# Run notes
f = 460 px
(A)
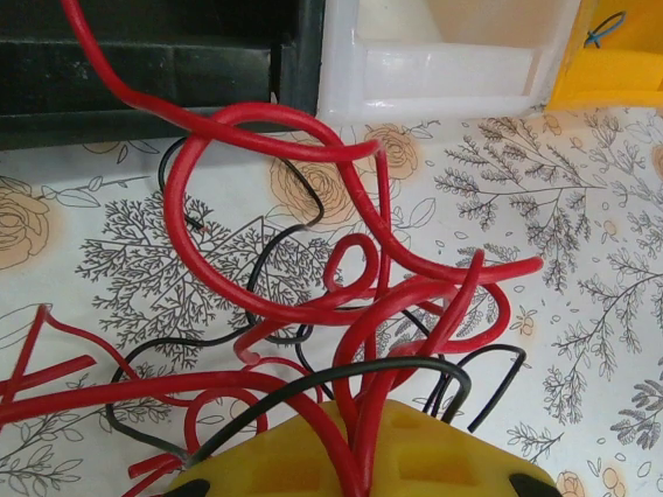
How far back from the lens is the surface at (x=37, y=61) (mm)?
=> Around 115 millimetres.
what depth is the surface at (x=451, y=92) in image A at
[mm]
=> Around 179 millimetres.
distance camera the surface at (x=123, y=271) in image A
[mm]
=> Around 143 millimetres.
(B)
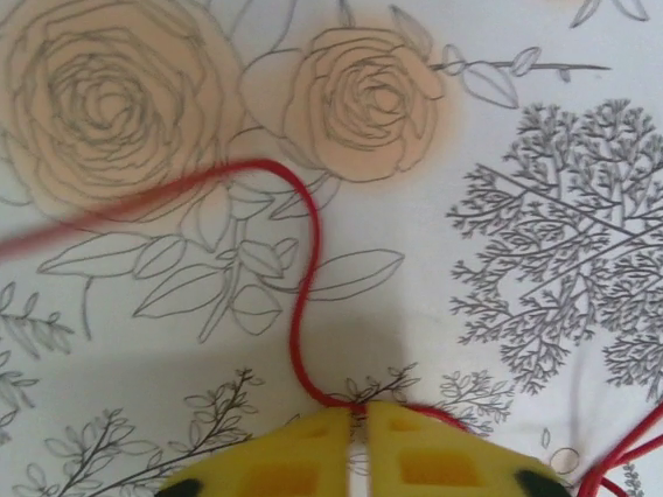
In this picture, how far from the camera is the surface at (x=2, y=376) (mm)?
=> Around 84 millimetres.
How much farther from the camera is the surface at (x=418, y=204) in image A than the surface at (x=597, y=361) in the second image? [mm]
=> 104 millimetres.
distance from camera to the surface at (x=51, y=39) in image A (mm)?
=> Around 115 millimetres.
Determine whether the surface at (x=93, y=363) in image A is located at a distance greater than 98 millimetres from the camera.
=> Yes.
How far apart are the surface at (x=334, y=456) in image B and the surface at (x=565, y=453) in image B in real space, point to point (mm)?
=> Around 63 millimetres.
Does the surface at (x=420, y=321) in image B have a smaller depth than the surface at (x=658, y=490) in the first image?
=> Yes.
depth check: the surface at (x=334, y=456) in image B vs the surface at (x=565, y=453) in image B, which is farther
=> The surface at (x=565, y=453) in image B.
